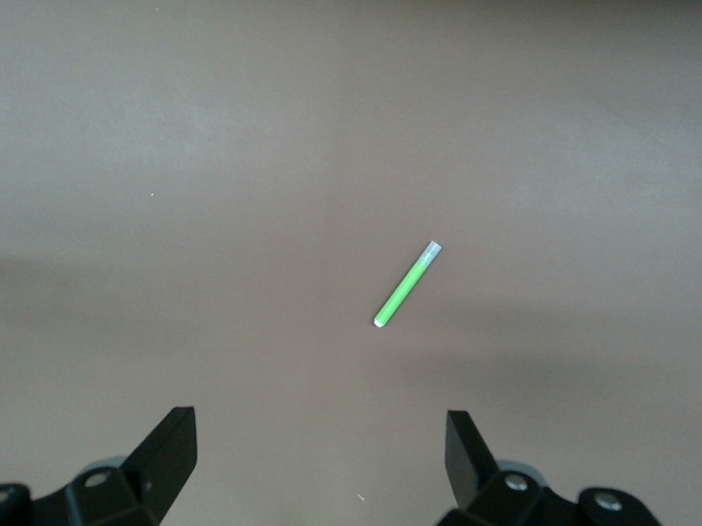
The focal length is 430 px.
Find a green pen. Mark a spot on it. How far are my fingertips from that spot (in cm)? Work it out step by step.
Where the fingertips would meet: pixel (325, 419), depth: about 16.4 cm
Green pen: pixel (428, 256), depth: about 54.5 cm
Forward = object depth - fingertip depth = 54.5 - 16.4 = 38.1 cm
Right of the fingertips: about 10.6 cm
Down from the fingertips: about -7.0 cm
Straight-line distance = sqrt(forward^2 + right^2 + down^2) = sqrt(38.1^2 + 10.6^2 + (-7.0)^2) = 40.2 cm
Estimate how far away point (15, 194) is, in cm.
54.0
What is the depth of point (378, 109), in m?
0.527
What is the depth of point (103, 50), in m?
0.515
